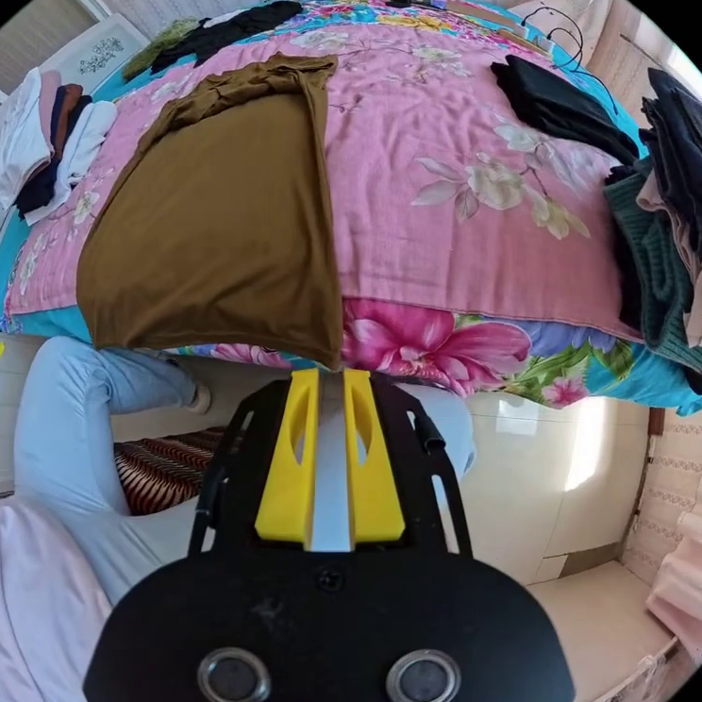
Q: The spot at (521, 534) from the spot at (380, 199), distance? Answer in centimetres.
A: 110.4 centimetres
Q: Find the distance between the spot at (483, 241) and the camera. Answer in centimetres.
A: 24.3 centimetres
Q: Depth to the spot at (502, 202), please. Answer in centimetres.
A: 24.6 centimetres
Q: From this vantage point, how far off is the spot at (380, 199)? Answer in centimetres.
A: 24.8 centimetres
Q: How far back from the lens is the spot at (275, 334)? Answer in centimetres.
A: 27.5 centimetres
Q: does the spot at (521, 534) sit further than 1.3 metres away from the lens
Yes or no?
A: no
